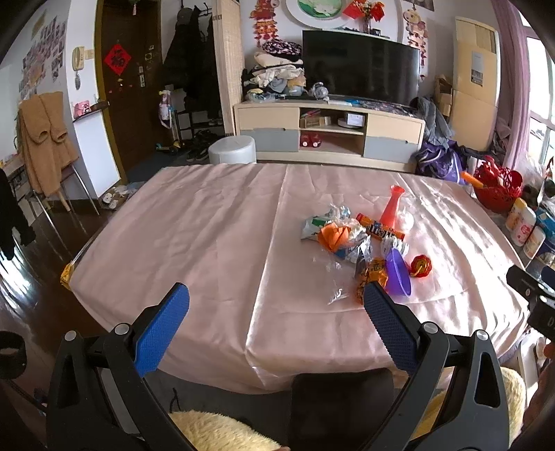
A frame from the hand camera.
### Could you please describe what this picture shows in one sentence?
A gripper with two blue-tipped fingers is held over a large pale table with a cluster of colorful small items on it, in a room with a cabinet and a dark screen at the back.

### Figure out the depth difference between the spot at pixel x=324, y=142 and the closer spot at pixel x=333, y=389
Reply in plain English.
The spot at pixel x=324, y=142 sits 140.2 cm further back.

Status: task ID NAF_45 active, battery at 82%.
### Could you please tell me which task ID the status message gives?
The task ID is NAF_45.

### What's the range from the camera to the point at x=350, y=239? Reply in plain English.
That's 30.5 cm.

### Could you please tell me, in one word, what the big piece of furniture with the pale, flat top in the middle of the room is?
Table

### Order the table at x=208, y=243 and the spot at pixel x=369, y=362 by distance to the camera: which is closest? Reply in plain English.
The spot at pixel x=369, y=362 is closer.

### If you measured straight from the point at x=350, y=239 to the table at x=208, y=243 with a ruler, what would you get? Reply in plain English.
24.0 cm

